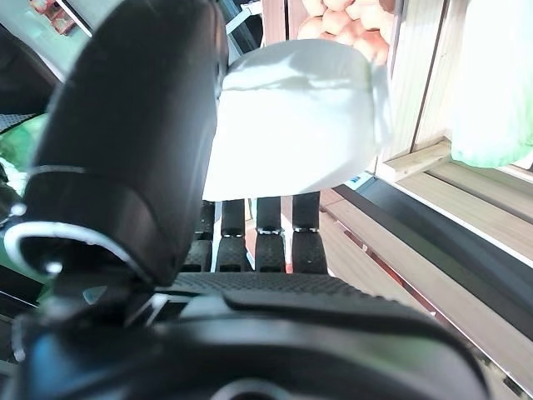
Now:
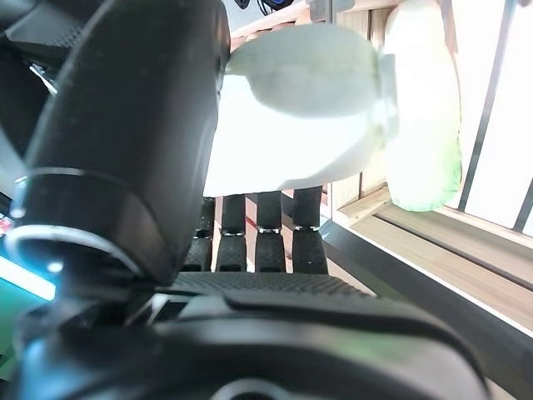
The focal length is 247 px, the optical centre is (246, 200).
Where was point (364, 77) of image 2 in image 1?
moved
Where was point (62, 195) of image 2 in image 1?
on the gripper
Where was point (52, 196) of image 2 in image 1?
on the gripper
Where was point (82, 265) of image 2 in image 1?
on the gripper
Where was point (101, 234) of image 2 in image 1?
on the gripper
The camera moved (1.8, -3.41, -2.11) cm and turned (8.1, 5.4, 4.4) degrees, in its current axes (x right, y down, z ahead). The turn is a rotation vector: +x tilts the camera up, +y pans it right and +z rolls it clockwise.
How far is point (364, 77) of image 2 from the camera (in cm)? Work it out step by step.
In image 1: it moved, so can't triangulate
Depth ~ 10.3 cm
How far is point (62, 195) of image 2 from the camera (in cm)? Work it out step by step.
In image 1: it moves with the camera, so can't triangulate
Depth ~ 5.0 cm
